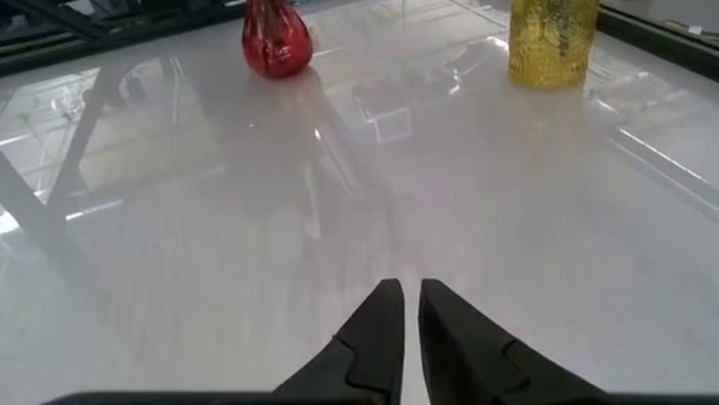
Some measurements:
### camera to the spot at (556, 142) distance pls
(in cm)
31.1 cm

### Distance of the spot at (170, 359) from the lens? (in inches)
8.6 in

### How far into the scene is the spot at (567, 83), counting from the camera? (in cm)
36.0 cm

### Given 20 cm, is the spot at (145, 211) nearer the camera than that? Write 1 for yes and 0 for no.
0

